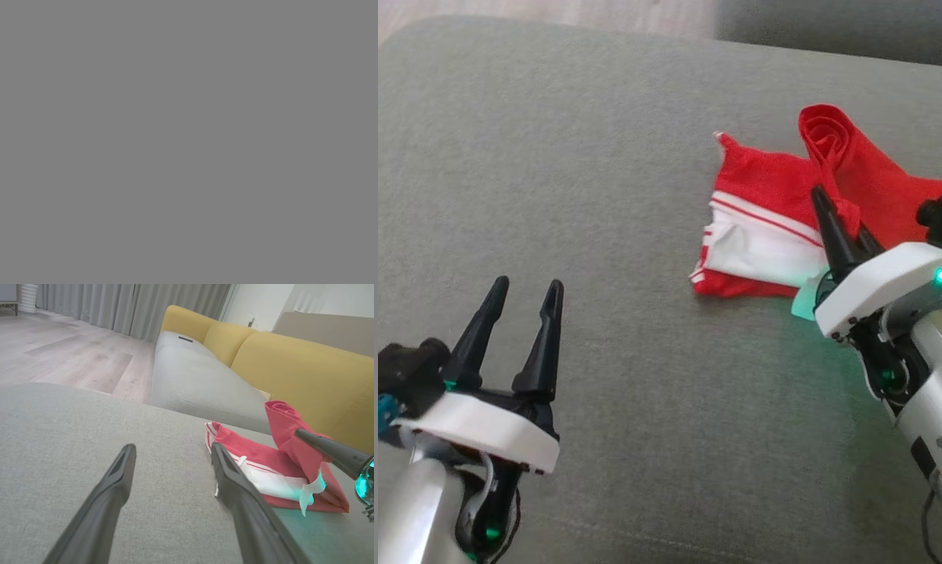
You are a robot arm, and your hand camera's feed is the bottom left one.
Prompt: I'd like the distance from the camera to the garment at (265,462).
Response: 30.8 centimetres

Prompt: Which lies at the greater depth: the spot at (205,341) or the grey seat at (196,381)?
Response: The spot at (205,341)

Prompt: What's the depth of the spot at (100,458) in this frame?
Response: 23.8 centimetres

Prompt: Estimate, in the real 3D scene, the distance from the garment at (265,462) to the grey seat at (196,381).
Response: 55.6 centimetres

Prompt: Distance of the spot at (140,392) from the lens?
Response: 142.3 centimetres

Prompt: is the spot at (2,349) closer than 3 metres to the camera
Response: Yes

